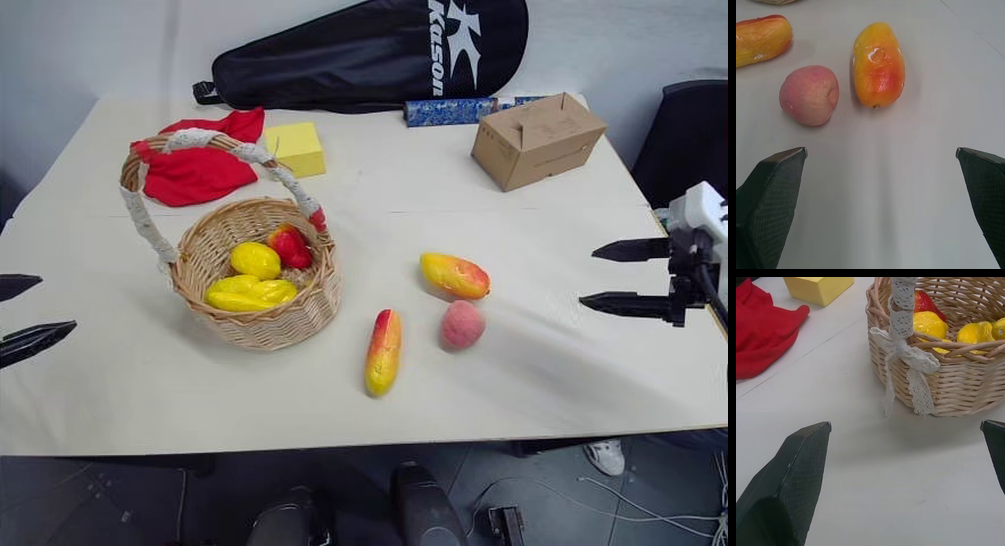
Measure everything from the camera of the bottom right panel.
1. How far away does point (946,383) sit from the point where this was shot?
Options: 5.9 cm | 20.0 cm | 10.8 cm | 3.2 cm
20.0 cm
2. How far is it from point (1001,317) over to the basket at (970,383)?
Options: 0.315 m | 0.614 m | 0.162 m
0.162 m
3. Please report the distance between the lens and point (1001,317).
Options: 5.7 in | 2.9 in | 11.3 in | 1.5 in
11.3 in
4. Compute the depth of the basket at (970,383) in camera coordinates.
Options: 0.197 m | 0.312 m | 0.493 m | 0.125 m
0.197 m
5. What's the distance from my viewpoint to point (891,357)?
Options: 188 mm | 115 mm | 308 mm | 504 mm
188 mm
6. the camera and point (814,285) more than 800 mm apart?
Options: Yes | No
No
